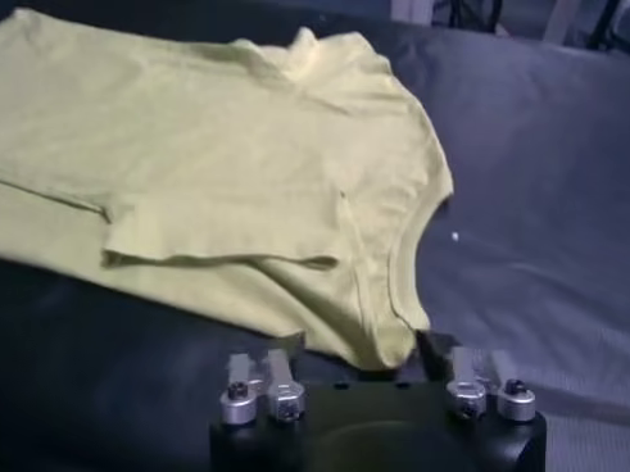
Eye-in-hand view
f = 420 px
From the camera, how far is the shirt at (186,167)? (Unit: inches) Answer in JSON. Answer: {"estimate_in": 15.0}
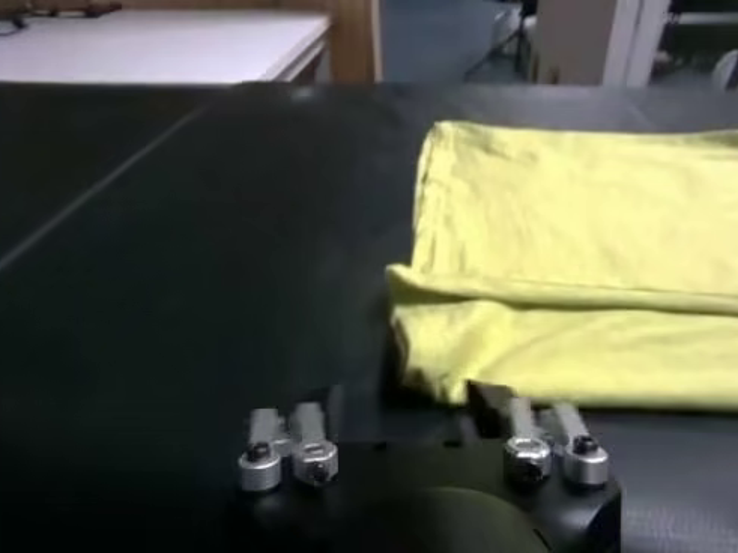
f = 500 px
From the camera, how far is point (516,202)? (Unit: inches) Answer in JSON. Answer: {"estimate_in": 15.3}
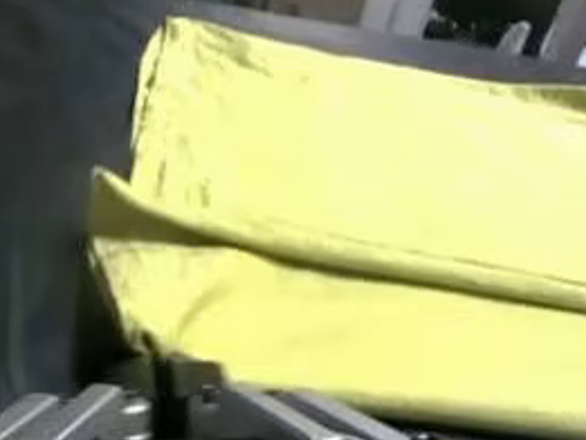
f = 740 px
From the camera, how far is the shirt at (490,234)? (Unit: inches) Answer in JSON. Answer: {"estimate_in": 14.2}
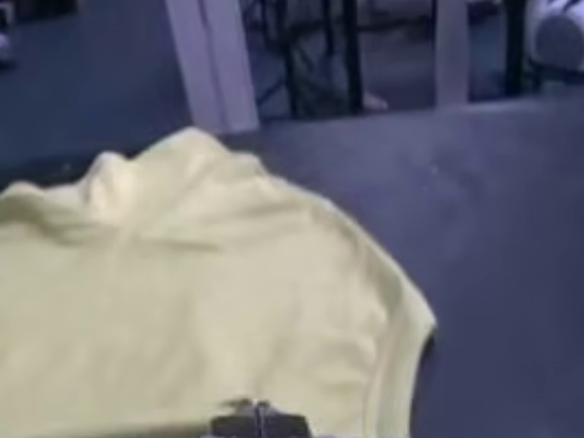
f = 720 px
From the camera, how far is point (386,402)? (Unit: inches) Answer in JSON. Answer: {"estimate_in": 12.0}
